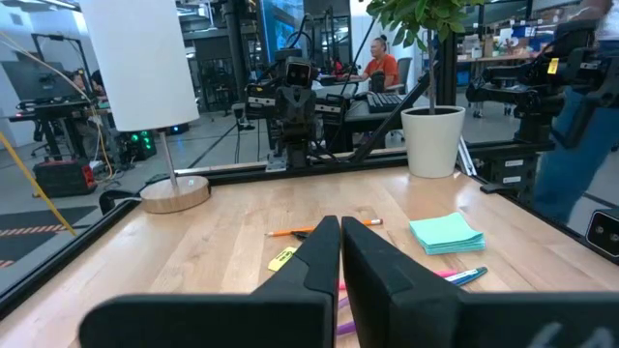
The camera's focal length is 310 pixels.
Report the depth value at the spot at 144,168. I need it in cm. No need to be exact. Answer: 433 centimeters
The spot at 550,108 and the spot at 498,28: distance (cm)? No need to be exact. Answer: 449 centimeters
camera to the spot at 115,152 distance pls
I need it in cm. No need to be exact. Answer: 417 centimeters
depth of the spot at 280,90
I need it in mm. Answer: 549 millimeters
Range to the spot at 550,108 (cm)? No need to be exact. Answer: 74 centimeters
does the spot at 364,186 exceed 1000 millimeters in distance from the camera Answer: no
